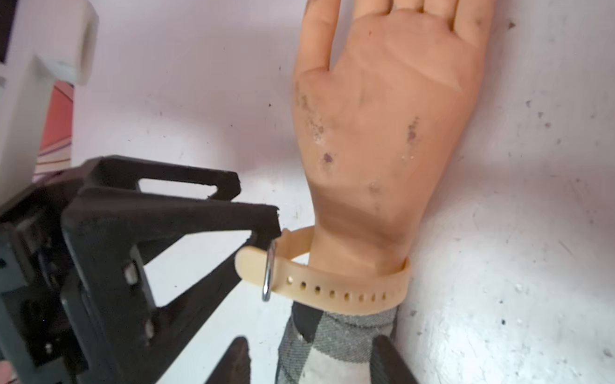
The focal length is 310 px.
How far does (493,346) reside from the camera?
0.476 ft

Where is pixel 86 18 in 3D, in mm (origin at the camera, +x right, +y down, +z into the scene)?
(-92, -68, 130)

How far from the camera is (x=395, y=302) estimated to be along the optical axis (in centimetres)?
13.7

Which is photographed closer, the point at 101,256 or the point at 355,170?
the point at 101,256

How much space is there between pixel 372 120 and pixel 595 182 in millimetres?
89

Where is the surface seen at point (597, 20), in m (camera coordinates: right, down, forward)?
(0.111, -0.061, 0.113)

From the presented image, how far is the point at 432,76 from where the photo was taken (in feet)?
0.407

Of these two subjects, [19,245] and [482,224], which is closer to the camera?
[19,245]

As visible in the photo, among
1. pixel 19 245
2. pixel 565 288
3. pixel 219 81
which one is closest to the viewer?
pixel 19 245

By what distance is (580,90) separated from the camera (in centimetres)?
11.8

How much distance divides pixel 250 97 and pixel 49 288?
165mm

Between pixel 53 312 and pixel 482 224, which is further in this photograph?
pixel 482 224

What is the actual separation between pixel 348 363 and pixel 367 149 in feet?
0.284

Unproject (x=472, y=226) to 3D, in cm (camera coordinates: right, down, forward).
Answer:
(7.8, 1.5, 14.7)

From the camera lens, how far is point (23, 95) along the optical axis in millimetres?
121

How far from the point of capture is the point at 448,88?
12.3cm

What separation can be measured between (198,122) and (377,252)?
0.214 meters

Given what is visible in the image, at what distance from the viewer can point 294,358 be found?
0.481 feet

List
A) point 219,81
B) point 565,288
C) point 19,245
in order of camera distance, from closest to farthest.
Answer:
point 19,245 → point 565,288 → point 219,81

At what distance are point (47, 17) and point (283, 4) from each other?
140mm

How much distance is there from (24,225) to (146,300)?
4.8 cm

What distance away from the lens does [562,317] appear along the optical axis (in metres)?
0.128

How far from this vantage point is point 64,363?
4.52 inches
